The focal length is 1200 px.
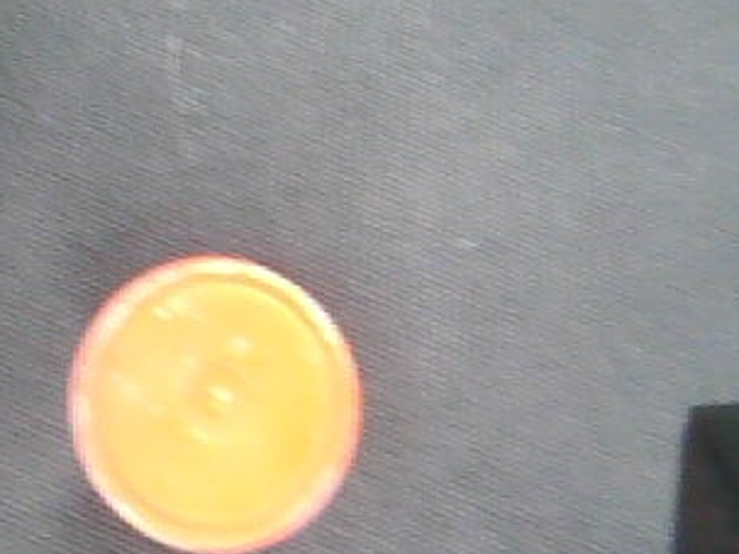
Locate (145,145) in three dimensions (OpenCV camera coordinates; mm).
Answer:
(-52, -30, 274)

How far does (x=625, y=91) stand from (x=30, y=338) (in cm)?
14.9

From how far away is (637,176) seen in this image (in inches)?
11.23

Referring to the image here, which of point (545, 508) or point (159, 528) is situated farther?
point (545, 508)

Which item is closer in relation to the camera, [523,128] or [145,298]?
[145,298]

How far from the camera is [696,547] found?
111 millimetres

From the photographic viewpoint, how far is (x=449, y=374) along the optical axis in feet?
0.904

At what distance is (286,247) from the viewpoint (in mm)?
274

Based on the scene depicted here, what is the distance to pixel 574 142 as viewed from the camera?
284 mm

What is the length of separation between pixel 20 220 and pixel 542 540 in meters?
0.135

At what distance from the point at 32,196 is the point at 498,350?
0.364 feet

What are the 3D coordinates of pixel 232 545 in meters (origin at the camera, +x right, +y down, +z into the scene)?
(-0.025, 0.048, 0.223)

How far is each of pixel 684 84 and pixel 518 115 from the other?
40mm

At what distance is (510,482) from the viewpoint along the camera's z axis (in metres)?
0.275

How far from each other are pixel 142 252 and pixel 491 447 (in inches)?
3.48

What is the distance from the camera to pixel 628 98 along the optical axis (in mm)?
287

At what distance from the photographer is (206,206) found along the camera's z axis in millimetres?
273

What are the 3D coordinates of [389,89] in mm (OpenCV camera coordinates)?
(5, -44, 281)

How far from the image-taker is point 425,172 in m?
0.280

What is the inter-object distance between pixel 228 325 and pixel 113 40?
8.8cm
